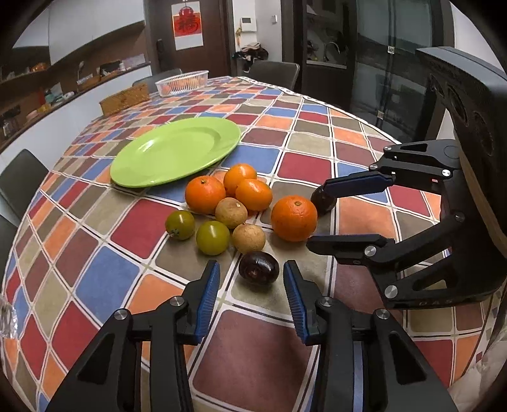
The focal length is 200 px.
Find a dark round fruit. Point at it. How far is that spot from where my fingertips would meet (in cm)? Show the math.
Where the fingertips would meet: at (251, 266), depth ≈ 13.1 cm
Dark round fruit: at (259, 268), depth ≈ 13.2 cm
Ahead = object depth - fingertip depth = 13.2 - 13.1 = 0.1 cm
Right of the fingertips ≈ 0.6 cm
Down from the fingertips ≈ 0.2 cm
Distance = √(ahead² + right² + down²) = √(0.1² + 0.6² + 0.2²) = 0.6 cm
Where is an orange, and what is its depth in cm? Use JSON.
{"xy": [293, 215], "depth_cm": 15.1}
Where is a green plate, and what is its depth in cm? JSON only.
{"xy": [178, 149], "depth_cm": 29.2}
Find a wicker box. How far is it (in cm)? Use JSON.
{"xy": [132, 96], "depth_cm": 68.0}
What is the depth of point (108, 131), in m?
0.481
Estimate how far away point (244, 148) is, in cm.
28.6
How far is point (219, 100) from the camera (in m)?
0.519
